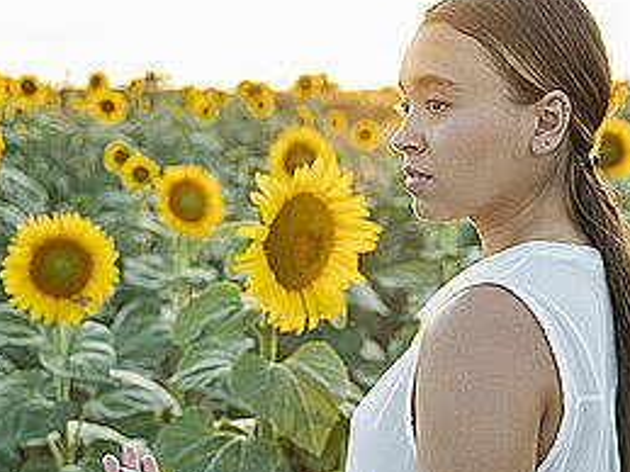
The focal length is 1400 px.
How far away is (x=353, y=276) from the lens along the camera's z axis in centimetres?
278

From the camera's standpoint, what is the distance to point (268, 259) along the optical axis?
9.06 feet

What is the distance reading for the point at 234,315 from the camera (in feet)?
9.92

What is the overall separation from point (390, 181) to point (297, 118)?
4.64 meters

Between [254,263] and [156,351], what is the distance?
88 cm

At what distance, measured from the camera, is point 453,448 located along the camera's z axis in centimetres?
124

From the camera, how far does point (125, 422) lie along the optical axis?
11.9 ft

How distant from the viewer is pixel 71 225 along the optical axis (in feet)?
11.0

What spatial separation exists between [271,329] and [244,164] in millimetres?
4688

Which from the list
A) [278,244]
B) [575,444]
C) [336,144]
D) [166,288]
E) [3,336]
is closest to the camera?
[575,444]

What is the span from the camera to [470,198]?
4.71 feet

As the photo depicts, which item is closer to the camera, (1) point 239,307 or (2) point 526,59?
(2) point 526,59

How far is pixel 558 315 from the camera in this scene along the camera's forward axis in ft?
4.43

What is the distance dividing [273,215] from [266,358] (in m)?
0.38

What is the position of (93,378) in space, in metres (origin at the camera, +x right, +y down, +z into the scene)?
(-0.50, 0.32, 3.20)

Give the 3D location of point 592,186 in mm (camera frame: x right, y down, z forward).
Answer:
(305, -55, 1531)

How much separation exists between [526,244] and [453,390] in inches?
9.9

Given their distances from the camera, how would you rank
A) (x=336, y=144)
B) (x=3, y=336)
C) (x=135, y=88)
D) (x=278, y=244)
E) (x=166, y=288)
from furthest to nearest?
(x=135, y=88), (x=336, y=144), (x=166, y=288), (x=3, y=336), (x=278, y=244)

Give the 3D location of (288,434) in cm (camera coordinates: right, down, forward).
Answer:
(-5, 41, 287)

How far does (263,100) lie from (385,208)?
3.87m

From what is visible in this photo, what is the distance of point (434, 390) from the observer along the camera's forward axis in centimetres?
127

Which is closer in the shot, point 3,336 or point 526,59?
point 526,59

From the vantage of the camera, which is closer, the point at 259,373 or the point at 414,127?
the point at 414,127
